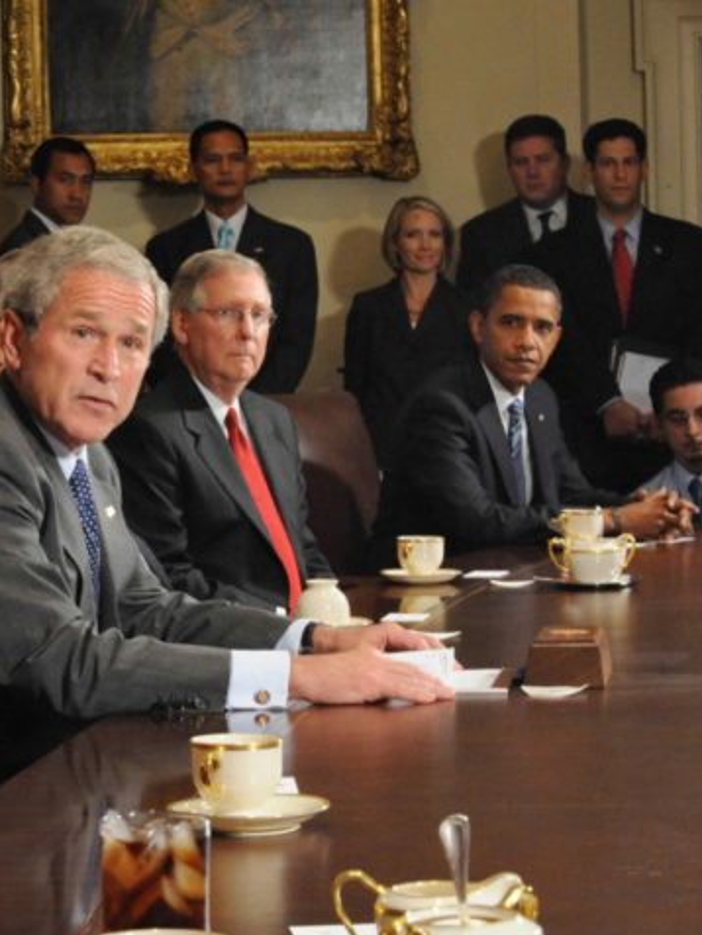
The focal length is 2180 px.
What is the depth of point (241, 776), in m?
2.15
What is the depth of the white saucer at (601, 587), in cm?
436.7
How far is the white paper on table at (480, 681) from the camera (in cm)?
307.0
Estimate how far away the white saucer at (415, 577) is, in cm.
464.8
